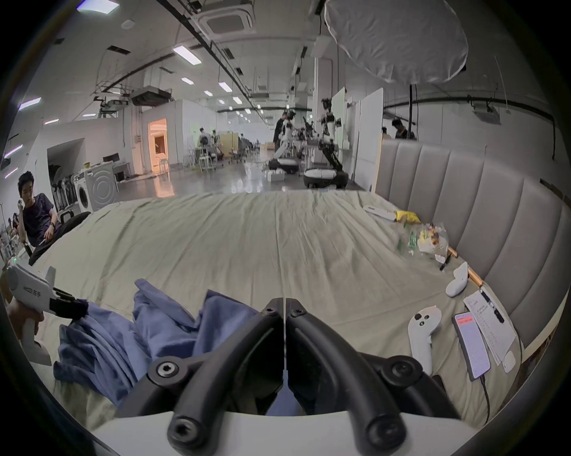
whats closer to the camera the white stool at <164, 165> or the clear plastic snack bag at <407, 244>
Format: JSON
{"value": "clear plastic snack bag"}
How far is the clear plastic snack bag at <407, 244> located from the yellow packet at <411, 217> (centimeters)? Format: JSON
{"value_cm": 20.4}
